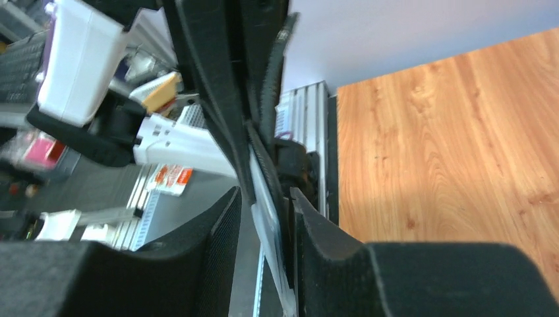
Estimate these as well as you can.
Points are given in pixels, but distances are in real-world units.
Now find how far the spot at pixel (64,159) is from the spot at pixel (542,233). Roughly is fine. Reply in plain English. 3786 mm or so.
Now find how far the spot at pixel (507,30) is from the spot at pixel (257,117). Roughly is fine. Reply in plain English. 640 mm or so.
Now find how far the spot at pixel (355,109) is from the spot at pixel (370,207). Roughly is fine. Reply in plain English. 229 mm or so.
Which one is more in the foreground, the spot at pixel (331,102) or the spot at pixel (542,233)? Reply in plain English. The spot at pixel (542,233), by the look of it.
